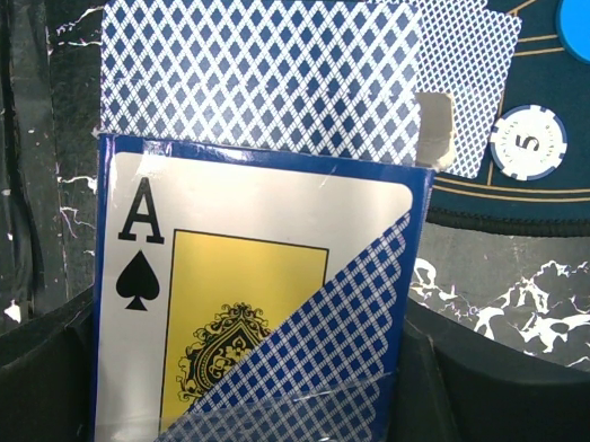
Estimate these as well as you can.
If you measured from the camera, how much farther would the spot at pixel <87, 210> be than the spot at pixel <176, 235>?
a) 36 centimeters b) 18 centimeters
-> b
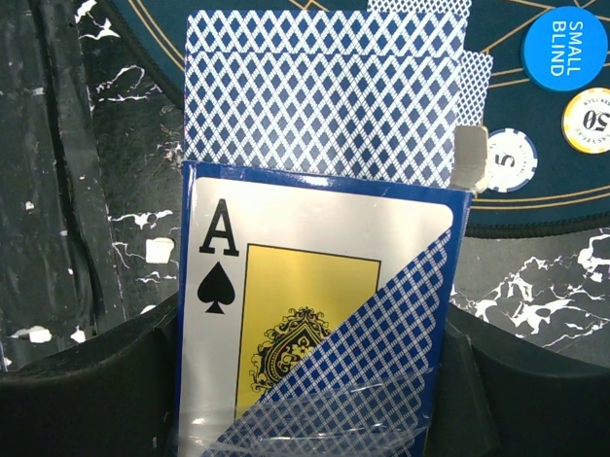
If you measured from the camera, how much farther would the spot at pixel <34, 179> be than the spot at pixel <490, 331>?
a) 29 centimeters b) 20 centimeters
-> b
